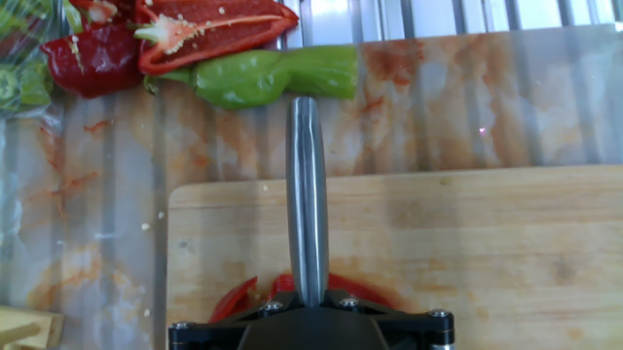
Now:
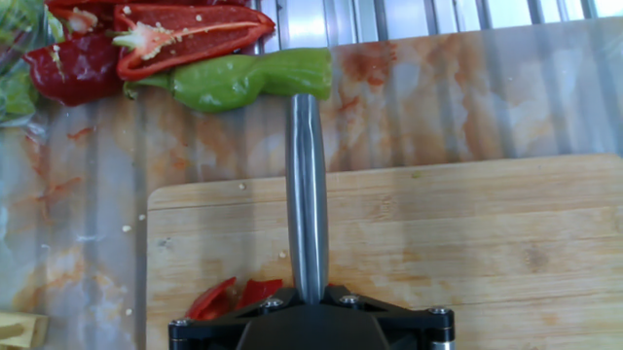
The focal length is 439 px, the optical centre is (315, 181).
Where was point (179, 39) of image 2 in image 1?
[202, 32]
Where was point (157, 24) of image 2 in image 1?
[179, 17]
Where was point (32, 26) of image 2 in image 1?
[47, 13]
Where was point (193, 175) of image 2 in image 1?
[214, 173]
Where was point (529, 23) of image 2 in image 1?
[558, 25]
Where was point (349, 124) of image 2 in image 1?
[374, 125]
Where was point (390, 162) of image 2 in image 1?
[415, 166]
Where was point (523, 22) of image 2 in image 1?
[552, 24]
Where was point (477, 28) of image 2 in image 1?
[506, 29]
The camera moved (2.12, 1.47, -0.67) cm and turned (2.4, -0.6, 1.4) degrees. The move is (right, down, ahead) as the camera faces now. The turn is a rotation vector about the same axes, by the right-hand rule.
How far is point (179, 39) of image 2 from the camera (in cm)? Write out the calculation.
Same point in image 1: (202, 32)
Lens distortion: small
With the camera's turn undone = (202, 32) rotated by (-2.4, 0.6, -1.4) degrees = (205, 55)
Shift in x = 205 - 179 = 26 px
Pixels from centre = 205 - 315 = -110 px
Depth = (focal length * move right - pixels from centre * move ahead) / shift = (439 * 2.12 - (-110) * (-0.67)) / 26 = (930.68 - 73.7) / 26 = 856.98 / 26 = 33.0 cm
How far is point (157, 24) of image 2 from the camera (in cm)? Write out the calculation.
Same point in image 1: (179, 17)
Lens distortion: small
With the camera's turn undone = (179, 17) rotated by (-2.4, 0.6, -1.4) degrees = (182, 41)
Shift in x = 182 - 157 = 25 px
Pixels from centre = 182 - 315 = -133 px
Depth = (focal length * move right - pixels from centre * move ahead) / shift = (439 * 2.12 - (-133) * (-0.67)) / 25 = (930.68 - 89.11) / 25 = 841.57 / 25 = 33.7 cm
